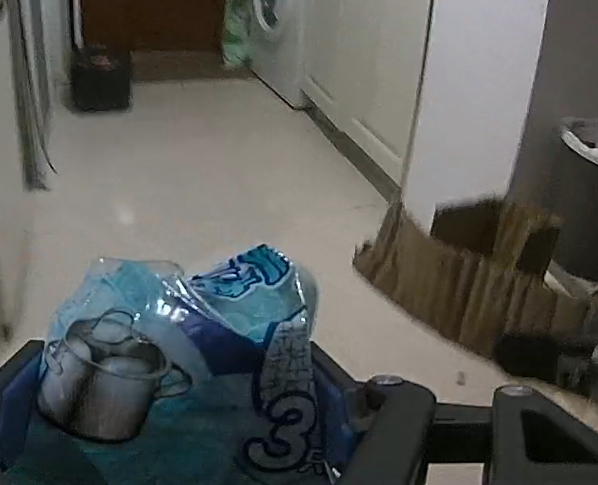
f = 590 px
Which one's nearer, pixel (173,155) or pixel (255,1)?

pixel (173,155)

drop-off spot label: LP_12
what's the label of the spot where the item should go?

LP_12

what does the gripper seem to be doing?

picking up or carrying a blue plastic package

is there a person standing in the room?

no, nobody's in view

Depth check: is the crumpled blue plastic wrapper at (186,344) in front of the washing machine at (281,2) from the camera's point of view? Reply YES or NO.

YES

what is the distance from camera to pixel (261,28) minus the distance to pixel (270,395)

2.41 metres

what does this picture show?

a gripper is holding a blue plastic package with a cooking pot printed on it, above a pale floor with cabinets, a bin and a torn piece of cardboard around.

